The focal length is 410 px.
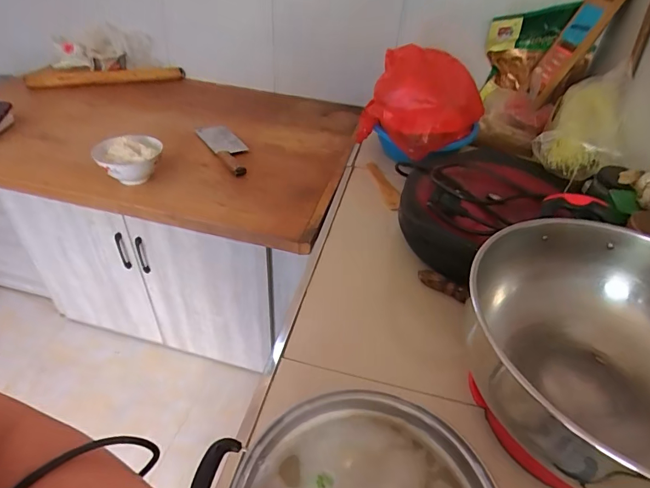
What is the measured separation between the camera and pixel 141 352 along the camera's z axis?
4.943ft

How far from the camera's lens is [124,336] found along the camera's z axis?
1.52 meters

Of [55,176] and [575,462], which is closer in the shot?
[575,462]

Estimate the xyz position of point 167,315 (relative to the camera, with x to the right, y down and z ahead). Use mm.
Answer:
(-513, 231, 1347)

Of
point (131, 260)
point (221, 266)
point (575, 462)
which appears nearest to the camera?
point (575, 462)

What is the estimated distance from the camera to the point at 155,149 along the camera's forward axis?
38.47 inches

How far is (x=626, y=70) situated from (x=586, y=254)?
50.8 cm

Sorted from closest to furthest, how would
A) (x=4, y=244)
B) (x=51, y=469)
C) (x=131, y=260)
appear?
(x=51, y=469) < (x=131, y=260) < (x=4, y=244)

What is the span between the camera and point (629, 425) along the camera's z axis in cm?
47.5

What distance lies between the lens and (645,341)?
1.671ft

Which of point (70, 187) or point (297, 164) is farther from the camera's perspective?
point (297, 164)

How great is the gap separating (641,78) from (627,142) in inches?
5.02

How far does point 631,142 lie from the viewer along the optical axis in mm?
805

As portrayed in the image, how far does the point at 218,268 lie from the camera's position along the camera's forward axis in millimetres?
1122

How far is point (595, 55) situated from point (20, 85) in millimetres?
1770

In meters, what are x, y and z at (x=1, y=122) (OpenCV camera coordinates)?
(-0.941, -0.353, 1.202)

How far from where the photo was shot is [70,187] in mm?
981

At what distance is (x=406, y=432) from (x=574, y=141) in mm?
633

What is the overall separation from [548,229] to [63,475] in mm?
574

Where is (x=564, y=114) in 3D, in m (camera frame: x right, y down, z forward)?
(0.464, -0.251, 0.803)

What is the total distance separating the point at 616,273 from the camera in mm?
522

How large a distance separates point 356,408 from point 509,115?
2.837 ft

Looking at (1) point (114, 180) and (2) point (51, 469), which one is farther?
(1) point (114, 180)
